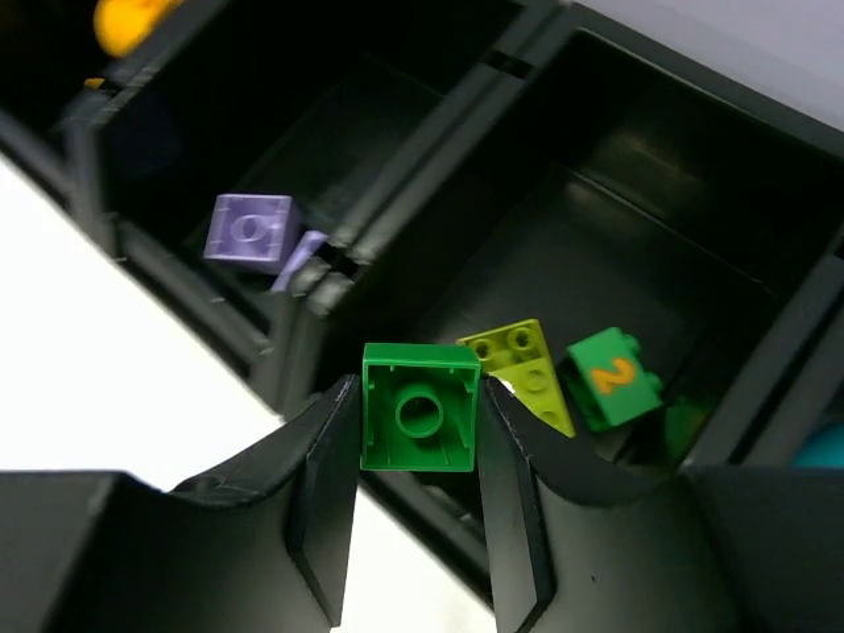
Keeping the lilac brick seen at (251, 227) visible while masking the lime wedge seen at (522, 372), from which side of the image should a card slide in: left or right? Right
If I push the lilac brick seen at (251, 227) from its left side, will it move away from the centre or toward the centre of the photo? Toward the centre
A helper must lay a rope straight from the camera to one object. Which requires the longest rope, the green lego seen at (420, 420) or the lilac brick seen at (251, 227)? The lilac brick
